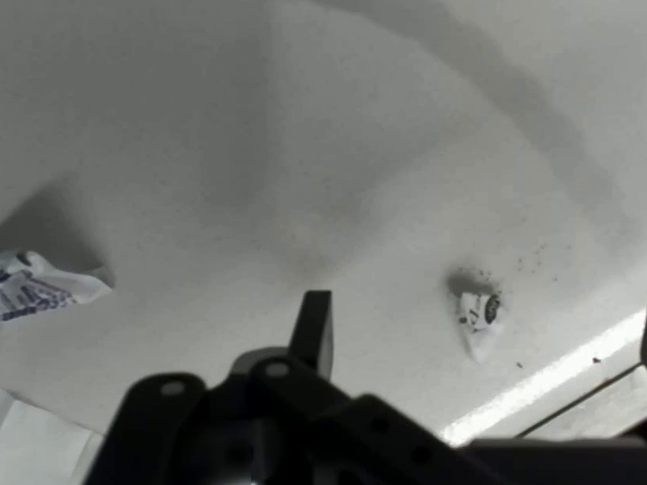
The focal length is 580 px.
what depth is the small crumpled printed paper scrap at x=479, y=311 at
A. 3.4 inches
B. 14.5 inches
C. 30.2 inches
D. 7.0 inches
D. 7.0 inches
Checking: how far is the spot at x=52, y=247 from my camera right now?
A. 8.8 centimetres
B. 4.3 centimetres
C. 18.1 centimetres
C. 18.1 centimetres
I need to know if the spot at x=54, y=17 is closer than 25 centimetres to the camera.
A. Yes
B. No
A. Yes
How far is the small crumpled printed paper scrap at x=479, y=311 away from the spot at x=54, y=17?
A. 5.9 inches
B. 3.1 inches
A. 5.9 inches
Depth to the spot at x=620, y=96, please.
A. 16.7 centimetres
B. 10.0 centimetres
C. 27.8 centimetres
A. 16.7 centimetres
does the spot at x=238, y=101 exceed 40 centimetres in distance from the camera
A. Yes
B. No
B. No
